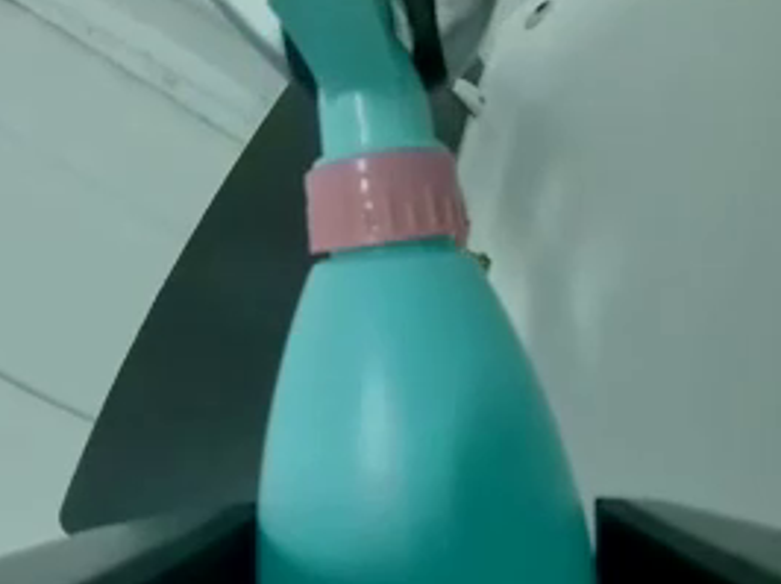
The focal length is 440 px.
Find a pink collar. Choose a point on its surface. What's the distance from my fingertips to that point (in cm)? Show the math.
Where the fingertips would meet: at (442, 487), depth: about 11.0 cm
Pink collar: at (386, 203), depth: about 9.4 cm
Forward = object depth - fingertip depth = 9.4 - 11.0 = -1.6 cm
Right of the fingertips: about -1.4 cm
Down from the fingertips: about -7.1 cm
Total distance = sqrt(forward^2 + right^2 + down^2) = sqrt((-1.6)^2 + (-1.4)^2 + (-7.1)^2) = 7.4 cm
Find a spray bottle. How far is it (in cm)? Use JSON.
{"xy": [424, 564], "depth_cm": 8.0}
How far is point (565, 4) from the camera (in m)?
0.554
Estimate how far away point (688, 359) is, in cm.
22.7
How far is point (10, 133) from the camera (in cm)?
49.5
